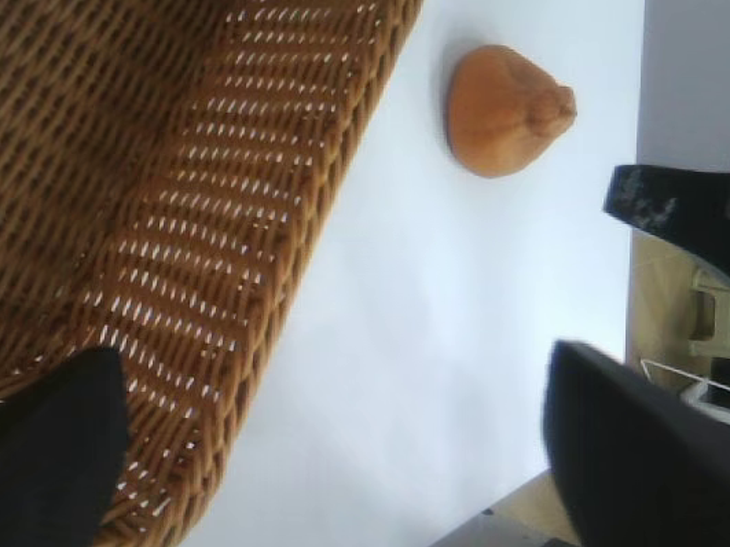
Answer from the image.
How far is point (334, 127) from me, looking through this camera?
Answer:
26.1 centimetres.
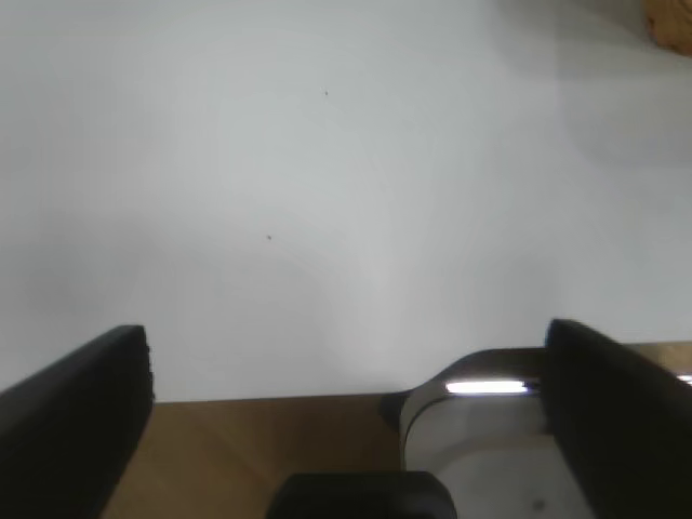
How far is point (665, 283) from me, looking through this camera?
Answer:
32.3 centimetres.
